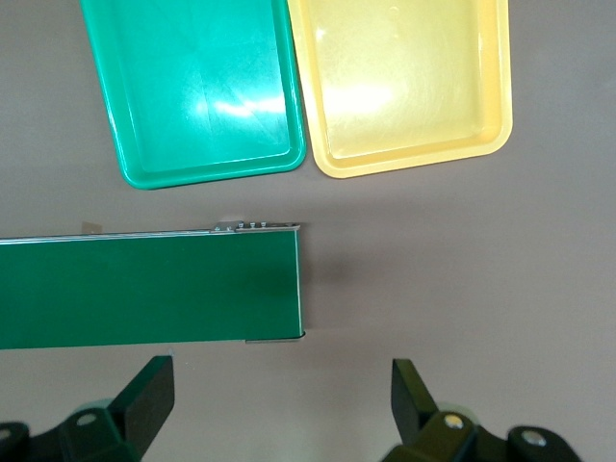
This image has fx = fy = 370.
- Please tell me the depth of the belt at [144, 289] as seen from the camera. I need it in cm. Say it as you would aloud.
- forty-nine centimetres
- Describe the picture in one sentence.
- Two dark gripper fingers are over a plain grey surface with a green tray, a yellow tray and a long flat green object that looks like a conveyor belt.
- Please estimate how far the spot at [331, 77] lies from the belt at [144, 289]. I need it in cm. Say it as you would aloud.
- thirty-seven centimetres
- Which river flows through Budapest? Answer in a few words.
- The Danube
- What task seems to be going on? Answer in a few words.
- Unclear; possibly sorting items into trays
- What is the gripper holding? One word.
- Nothing
